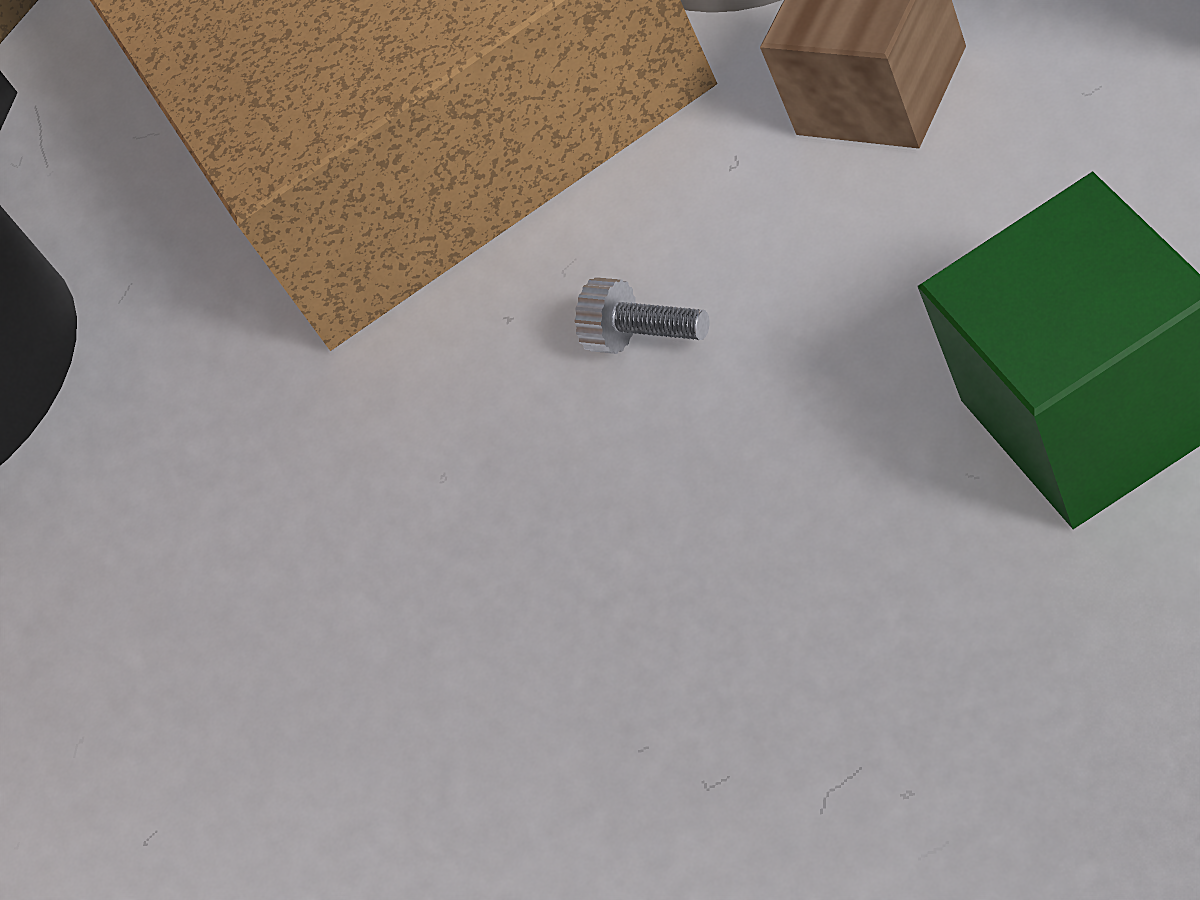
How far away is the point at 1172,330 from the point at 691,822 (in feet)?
0.368

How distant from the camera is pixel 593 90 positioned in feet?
1.486

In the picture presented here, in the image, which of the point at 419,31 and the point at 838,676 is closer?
the point at 838,676

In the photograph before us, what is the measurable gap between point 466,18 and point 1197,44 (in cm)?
14.2

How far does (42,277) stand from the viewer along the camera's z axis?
1.598 ft

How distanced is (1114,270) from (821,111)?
97 mm

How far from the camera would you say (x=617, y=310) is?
1.409 feet

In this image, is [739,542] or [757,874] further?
[739,542]

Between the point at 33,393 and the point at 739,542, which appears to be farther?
the point at 33,393

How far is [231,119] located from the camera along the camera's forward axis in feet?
1.473

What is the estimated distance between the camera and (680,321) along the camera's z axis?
423 mm

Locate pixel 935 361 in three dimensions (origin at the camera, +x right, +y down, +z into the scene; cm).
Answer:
(6.1, -1.6, 40.9)

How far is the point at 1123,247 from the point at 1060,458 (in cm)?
3.6

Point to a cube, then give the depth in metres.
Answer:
[1076, 346], 0.356 metres

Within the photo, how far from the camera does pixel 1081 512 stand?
1.232 feet

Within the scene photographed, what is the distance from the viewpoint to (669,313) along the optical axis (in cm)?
42.5

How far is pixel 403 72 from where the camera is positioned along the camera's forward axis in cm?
43.9

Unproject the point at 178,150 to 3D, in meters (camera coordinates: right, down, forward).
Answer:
(-0.098, -0.069, 0.519)
